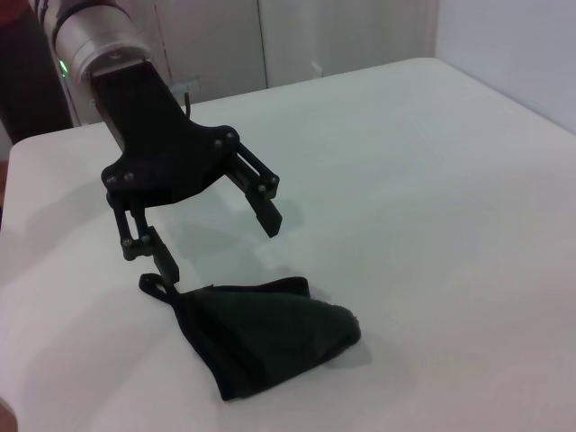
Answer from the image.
* **est. distance the rag near (270, 337) to the point at (173, 319):** 0.089 metres
* **depth reading for the point at (511, 166):** 0.556 metres
* **depth at the point at (193, 317):** 0.397 metres
